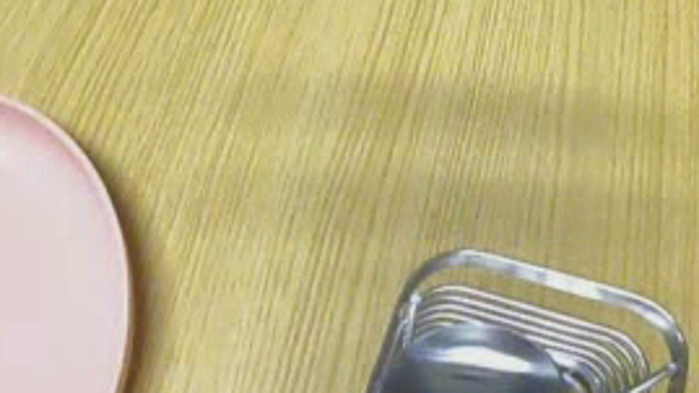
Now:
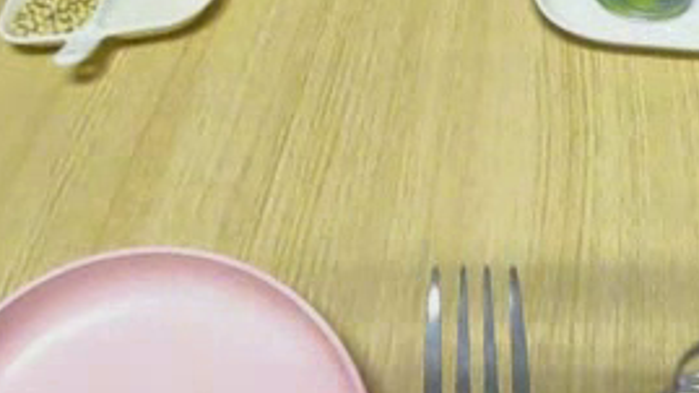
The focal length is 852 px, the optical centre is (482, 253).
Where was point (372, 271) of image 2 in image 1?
[175, 124]
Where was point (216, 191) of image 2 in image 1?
[36, 31]
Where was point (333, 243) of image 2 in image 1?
[138, 93]
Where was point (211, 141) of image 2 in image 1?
out of view
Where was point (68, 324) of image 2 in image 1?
out of view
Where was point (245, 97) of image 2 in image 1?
out of view
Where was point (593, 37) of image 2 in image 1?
out of view
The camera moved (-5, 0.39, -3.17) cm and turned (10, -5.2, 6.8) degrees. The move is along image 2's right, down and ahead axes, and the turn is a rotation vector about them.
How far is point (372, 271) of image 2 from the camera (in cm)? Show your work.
In image 1: (175, 124)
Lens distortion: too large to triangulate
Depth ≈ 37.3 cm
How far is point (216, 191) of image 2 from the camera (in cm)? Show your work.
In image 1: (36, 31)
Lens distortion: too large to triangulate
Depth ≈ 40.1 cm
